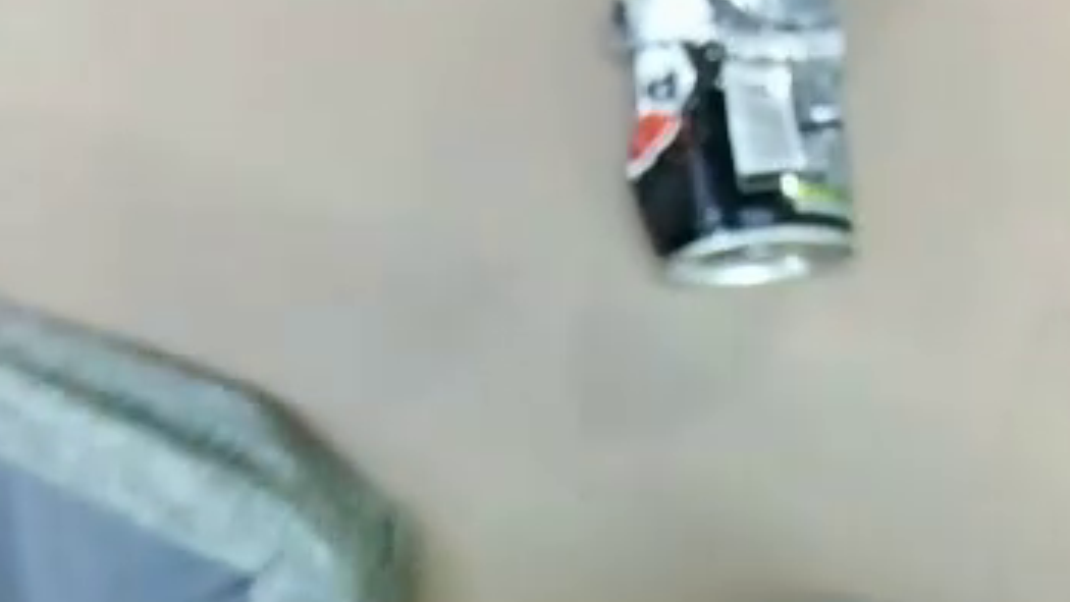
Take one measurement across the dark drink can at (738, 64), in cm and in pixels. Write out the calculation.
True size ≈ 5.4 cm
Edge pixels: (632, 73), (842, 57)
Apparent size = √((842 − 632)² + (73 − 57)²) = 211 px
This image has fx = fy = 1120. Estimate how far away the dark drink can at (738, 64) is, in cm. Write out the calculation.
Distance from the camera = focal length × true size / apparent size = 1120 × 5.4 / 211 = 28.7 cm
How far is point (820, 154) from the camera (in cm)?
26.1
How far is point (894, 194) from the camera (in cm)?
30.5
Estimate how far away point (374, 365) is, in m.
0.30
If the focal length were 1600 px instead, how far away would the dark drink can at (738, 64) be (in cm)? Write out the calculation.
Distance from the camera = focal length × true size / apparent size = 1600 × 5.4 / 211 = 40.9 cm
